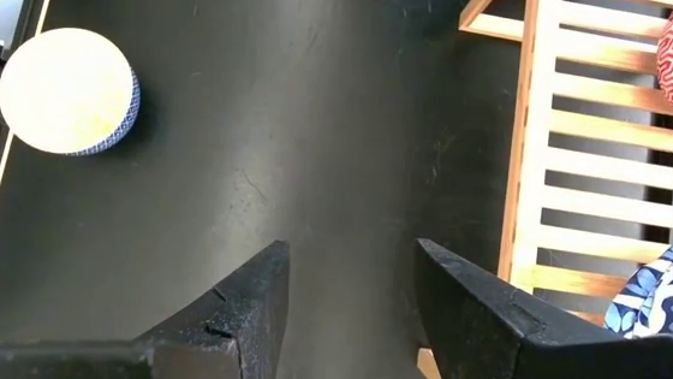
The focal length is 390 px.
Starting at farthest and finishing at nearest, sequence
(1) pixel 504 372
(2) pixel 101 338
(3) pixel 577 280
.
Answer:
(2) pixel 101 338 > (3) pixel 577 280 > (1) pixel 504 372

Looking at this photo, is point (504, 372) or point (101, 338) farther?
point (101, 338)

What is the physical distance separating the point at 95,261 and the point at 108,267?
0.015 m

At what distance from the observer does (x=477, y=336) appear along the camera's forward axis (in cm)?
7.3

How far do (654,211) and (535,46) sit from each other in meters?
0.141

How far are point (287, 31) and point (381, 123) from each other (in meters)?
0.150

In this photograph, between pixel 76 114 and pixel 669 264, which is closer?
pixel 669 264

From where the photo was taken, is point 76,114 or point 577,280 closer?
point 577,280

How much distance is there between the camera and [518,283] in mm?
263

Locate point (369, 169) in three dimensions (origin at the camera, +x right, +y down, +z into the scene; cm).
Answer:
(3.6, -2.3, 43.8)

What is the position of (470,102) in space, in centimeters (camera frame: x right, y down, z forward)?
(15.4, -10.0, 45.8)

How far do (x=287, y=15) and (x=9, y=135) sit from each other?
12.97 inches

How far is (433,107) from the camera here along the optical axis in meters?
0.453

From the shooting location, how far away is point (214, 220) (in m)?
0.415

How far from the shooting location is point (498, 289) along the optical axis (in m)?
0.076

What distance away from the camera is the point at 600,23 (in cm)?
28.9

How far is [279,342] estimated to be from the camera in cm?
9.2

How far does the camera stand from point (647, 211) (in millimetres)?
275

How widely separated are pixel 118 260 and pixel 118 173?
9.2cm

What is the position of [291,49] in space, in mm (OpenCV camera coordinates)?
(-51, -158, 446)

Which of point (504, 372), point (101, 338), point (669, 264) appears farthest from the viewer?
point (101, 338)

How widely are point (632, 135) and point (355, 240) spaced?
256 millimetres

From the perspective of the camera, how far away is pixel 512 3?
47.8 centimetres
